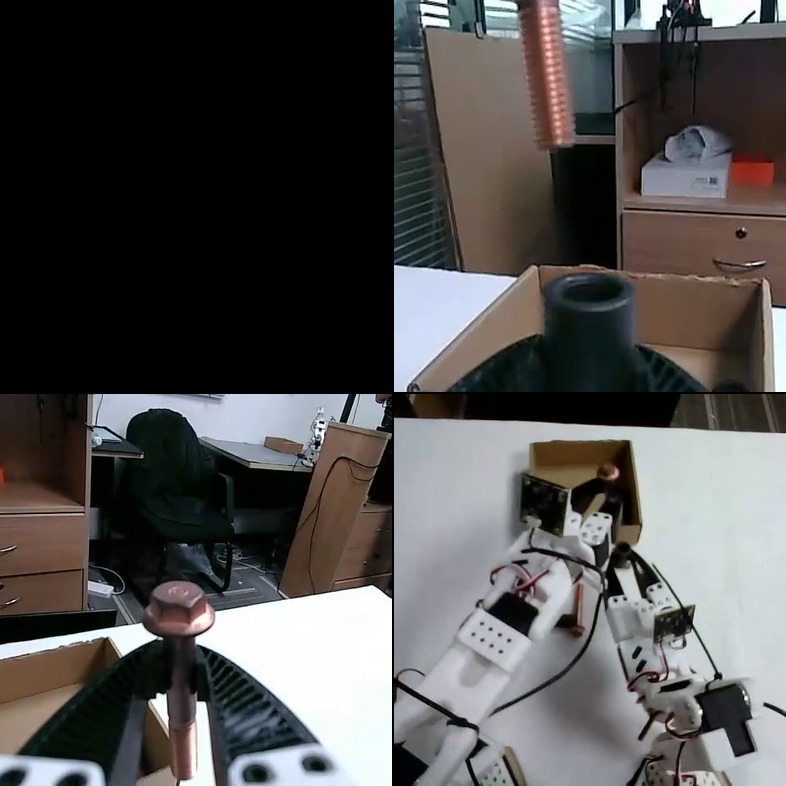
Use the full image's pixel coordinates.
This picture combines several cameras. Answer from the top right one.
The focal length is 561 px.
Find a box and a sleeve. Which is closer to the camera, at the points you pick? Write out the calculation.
Box: at (708, 318), depth ~ 33.1 cm
Sleeve: at (588, 360), depth ~ 11.3 cm
Compare the depths: 11.3 < 33.1
Closer to the camera: sleeve
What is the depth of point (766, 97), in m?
1.073
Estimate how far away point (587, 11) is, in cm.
152.8
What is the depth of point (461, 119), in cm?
94.3
